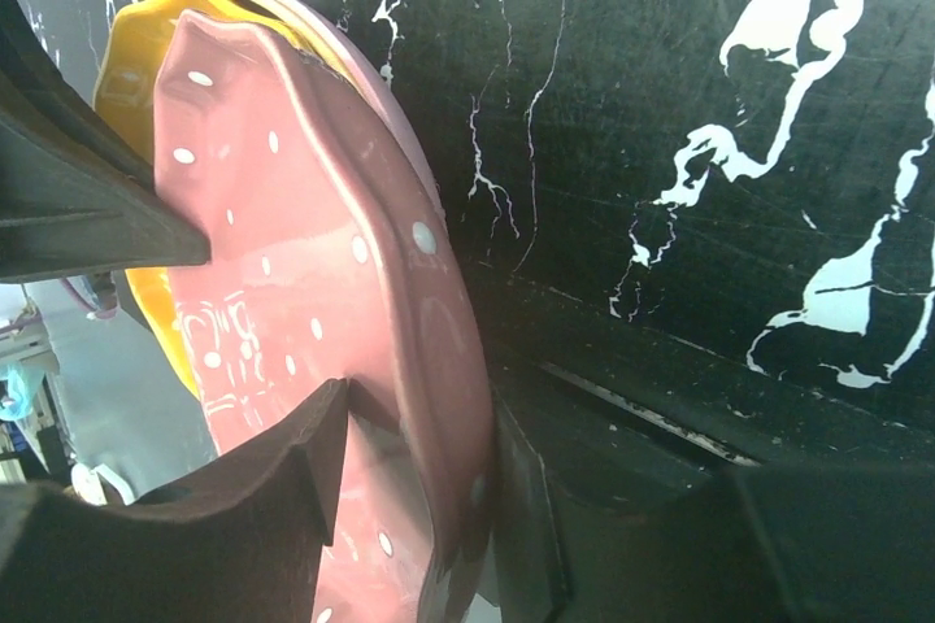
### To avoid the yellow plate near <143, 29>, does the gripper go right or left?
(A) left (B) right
(B)

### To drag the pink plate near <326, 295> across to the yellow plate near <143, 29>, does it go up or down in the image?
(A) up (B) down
(A)

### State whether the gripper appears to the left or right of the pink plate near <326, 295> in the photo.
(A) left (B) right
(B)

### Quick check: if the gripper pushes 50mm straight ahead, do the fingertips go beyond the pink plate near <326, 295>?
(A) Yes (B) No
(A)

